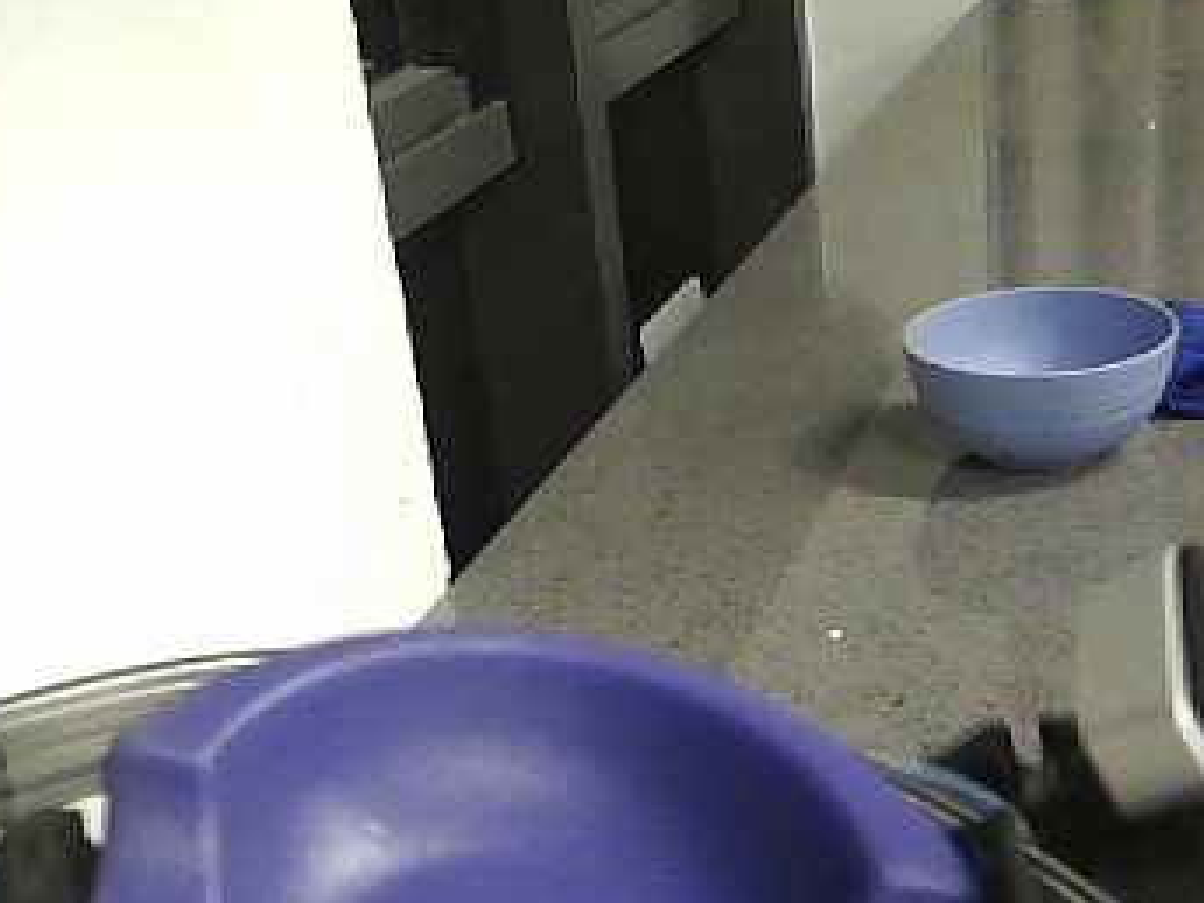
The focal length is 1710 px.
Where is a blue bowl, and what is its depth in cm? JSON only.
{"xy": [1037, 379], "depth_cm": 87.8}
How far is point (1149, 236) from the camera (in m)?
1.290
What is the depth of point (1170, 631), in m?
0.367
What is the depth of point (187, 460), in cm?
69.0
